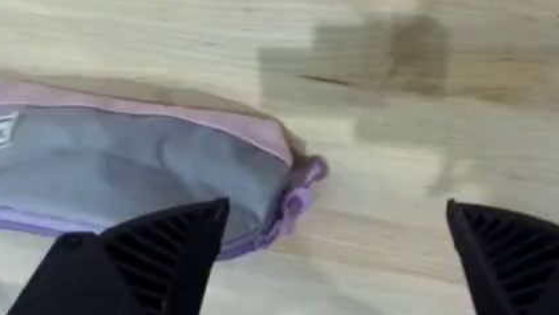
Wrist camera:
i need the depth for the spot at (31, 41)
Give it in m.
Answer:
0.323 m
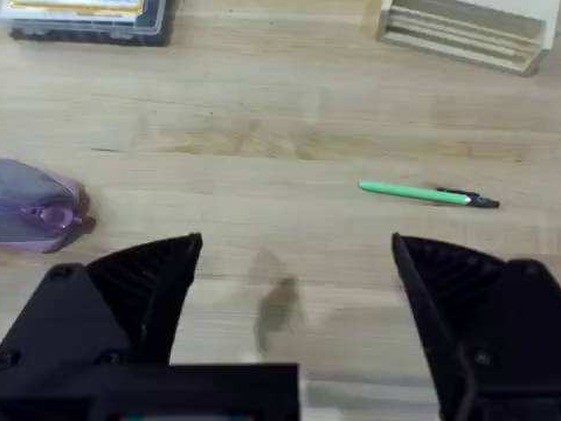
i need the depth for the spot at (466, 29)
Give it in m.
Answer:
0.478 m
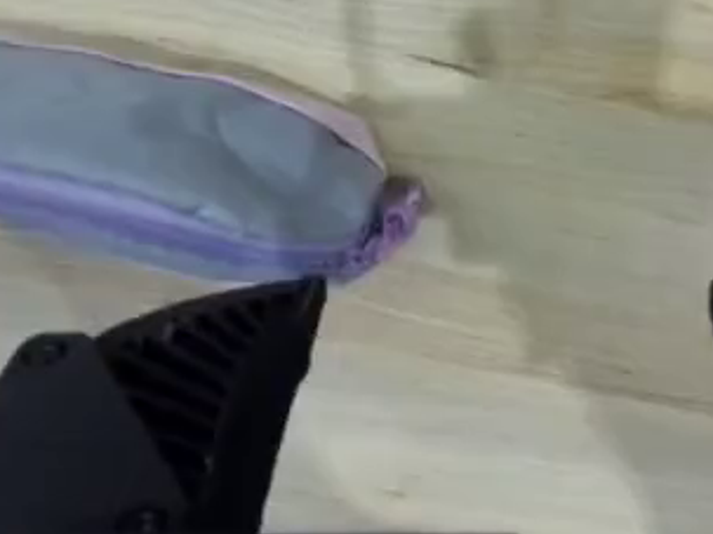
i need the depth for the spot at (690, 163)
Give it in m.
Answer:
0.363 m
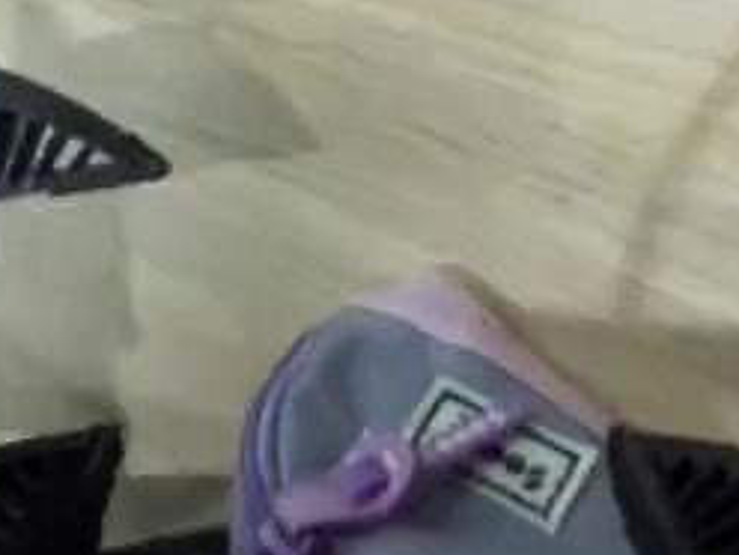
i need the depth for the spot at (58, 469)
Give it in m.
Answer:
0.179 m
